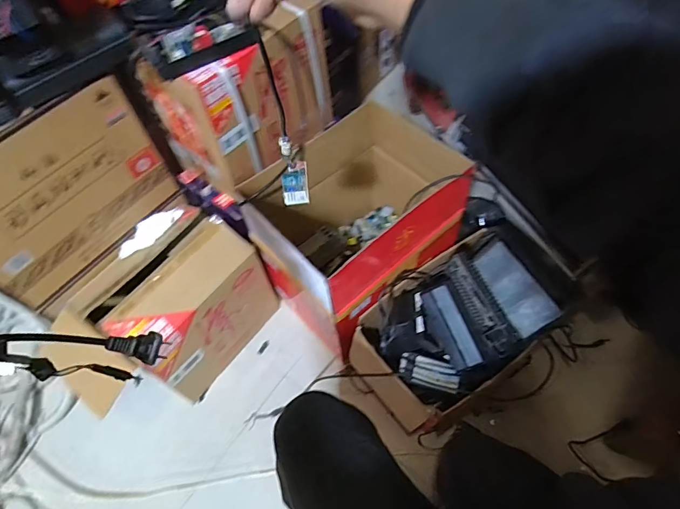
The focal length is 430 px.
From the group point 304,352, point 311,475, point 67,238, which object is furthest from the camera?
point 304,352

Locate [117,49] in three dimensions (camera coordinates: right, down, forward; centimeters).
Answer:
(-35.4, -32.8, 68.6)

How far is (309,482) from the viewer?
1.821 feet

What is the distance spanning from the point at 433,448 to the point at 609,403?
14.73 inches

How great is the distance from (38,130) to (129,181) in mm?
192

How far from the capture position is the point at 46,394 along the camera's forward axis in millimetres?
1029

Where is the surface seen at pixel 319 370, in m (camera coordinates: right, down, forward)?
(-0.049, 0.280, 1.035)

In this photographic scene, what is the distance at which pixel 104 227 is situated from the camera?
0.86m

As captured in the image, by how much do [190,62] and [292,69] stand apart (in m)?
0.19

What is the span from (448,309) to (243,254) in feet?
1.40

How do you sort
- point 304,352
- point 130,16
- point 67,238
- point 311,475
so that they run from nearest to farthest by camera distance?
point 311,475, point 130,16, point 67,238, point 304,352

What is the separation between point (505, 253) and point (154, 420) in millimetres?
874

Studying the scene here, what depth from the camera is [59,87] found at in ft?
2.19

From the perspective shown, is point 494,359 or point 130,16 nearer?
point 130,16

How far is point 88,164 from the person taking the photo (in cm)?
76.9

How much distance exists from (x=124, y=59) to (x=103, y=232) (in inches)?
13.57

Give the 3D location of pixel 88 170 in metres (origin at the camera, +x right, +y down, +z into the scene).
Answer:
(-0.452, -0.152, 0.774)

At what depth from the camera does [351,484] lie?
0.54 meters

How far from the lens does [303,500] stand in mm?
546

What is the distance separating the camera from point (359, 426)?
0.57 metres

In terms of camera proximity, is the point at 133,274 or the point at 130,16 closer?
the point at 130,16

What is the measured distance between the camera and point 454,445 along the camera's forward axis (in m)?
0.81

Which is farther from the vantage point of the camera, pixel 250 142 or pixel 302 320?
pixel 302 320
